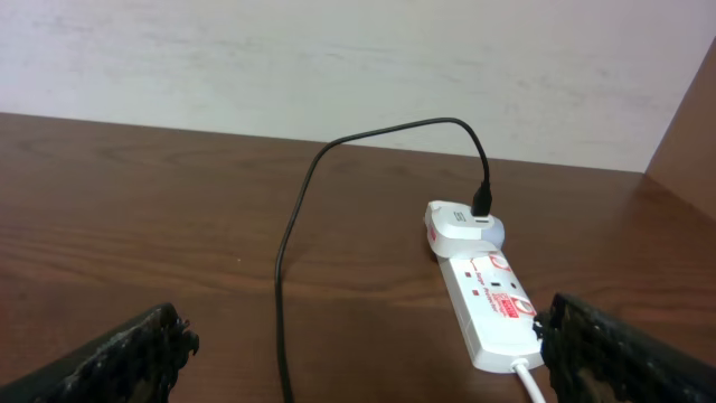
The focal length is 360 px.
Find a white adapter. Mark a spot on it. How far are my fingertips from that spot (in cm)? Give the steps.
Where the fingertips would meet: pixel (353, 333), depth ≈ 9.5 cm
White adapter: pixel (493, 307), depth ≈ 29.8 cm
Ahead = object depth - fingertip depth = 29.8 - 9.5 = 20.3 cm
Right of the fingertips ≈ 11.5 cm
Down from the fingertips ≈ 5.4 cm
Straight-line distance = √(ahead² + right² + down²) = √(20.3² + 11.5² + 5.4²) = 23.9 cm
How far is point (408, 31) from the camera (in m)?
0.527
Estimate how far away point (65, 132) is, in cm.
54.9
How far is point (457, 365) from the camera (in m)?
0.277
